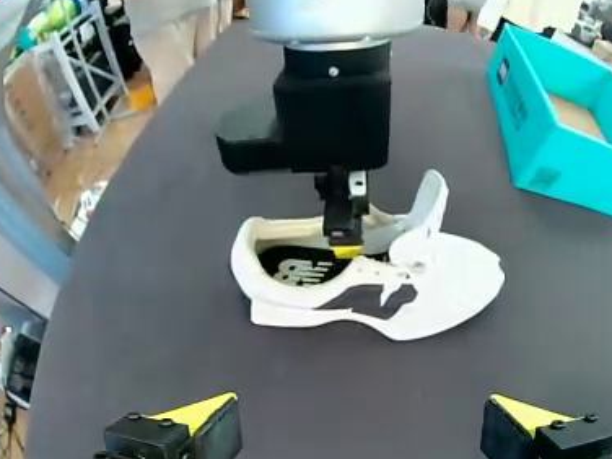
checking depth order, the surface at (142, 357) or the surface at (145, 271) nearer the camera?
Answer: surface at (142, 357)
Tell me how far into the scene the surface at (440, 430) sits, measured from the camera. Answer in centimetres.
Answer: 28.8
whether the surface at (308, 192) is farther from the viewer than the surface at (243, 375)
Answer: Yes
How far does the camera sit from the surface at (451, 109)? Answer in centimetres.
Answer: 56.3
